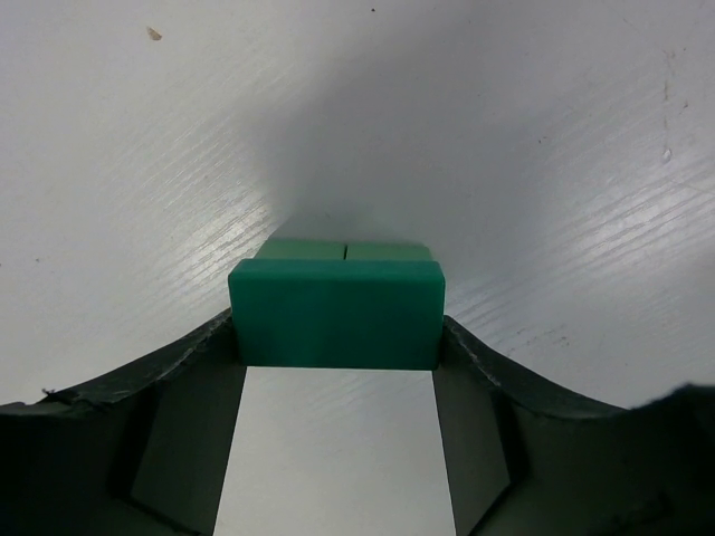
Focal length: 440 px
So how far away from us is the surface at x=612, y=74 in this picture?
around 14.0 centimeters

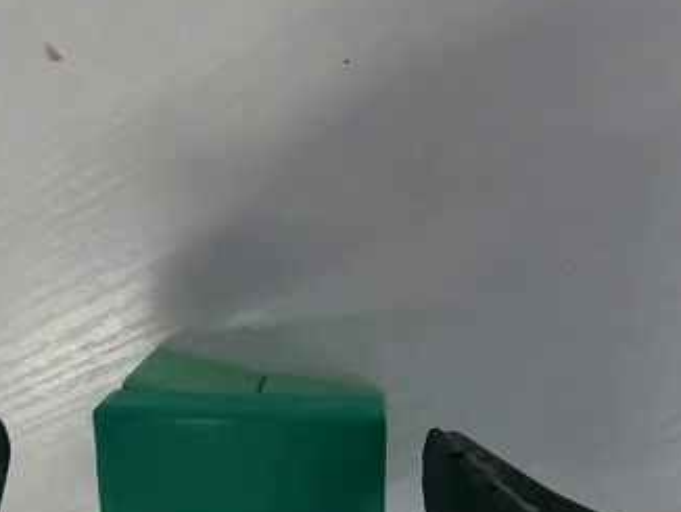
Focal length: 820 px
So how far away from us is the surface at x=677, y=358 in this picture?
around 20.3 centimeters

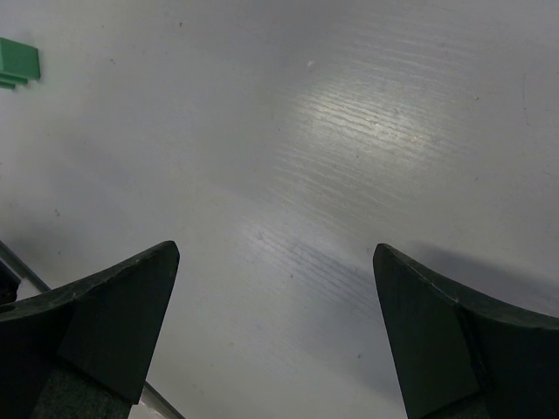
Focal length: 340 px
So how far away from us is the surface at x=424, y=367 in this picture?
around 9.4 centimeters

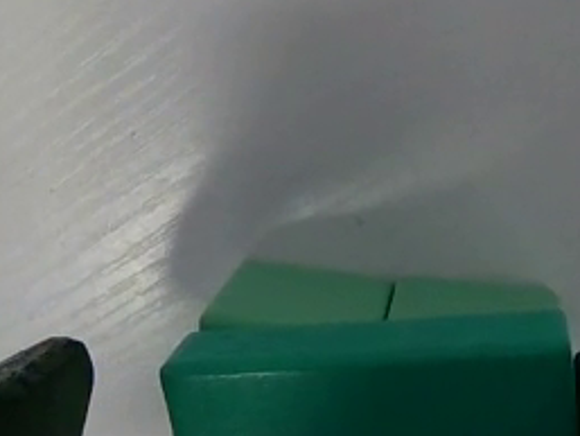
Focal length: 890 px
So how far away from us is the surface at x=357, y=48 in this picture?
around 15.7 centimeters

